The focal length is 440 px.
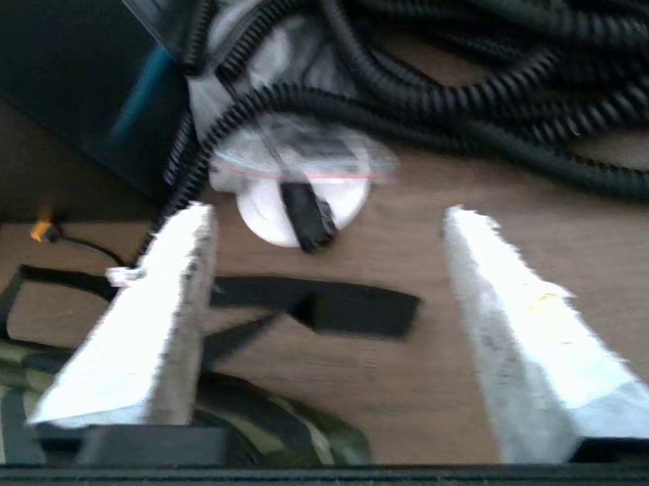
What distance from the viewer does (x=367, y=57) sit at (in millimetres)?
338

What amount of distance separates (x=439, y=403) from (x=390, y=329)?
57 mm

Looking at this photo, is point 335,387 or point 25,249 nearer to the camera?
point 335,387

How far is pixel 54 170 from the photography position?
1.095 ft

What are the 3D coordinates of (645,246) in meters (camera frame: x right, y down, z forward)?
(0.203, 0.002, 0.289)

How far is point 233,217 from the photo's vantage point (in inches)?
15.51

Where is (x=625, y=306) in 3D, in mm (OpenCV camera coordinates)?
(186, 40, 282)

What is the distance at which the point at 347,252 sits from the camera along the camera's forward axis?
1.143 ft

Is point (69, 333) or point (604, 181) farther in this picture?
point (69, 333)

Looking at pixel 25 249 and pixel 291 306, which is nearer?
pixel 291 306

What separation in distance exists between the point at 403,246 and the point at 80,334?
0.313m

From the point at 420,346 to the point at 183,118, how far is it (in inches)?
10.61

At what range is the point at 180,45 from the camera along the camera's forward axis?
34.2 cm

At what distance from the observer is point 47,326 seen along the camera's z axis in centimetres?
41.8

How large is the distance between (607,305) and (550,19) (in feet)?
0.620

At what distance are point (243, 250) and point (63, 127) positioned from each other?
0.167m

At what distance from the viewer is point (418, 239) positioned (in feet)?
1.094

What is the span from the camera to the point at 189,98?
37.1cm

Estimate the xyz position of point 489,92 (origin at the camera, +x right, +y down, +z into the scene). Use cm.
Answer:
(11.0, -10.1, 30.0)

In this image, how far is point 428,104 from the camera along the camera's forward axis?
314 mm

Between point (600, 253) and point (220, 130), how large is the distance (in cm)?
29.5
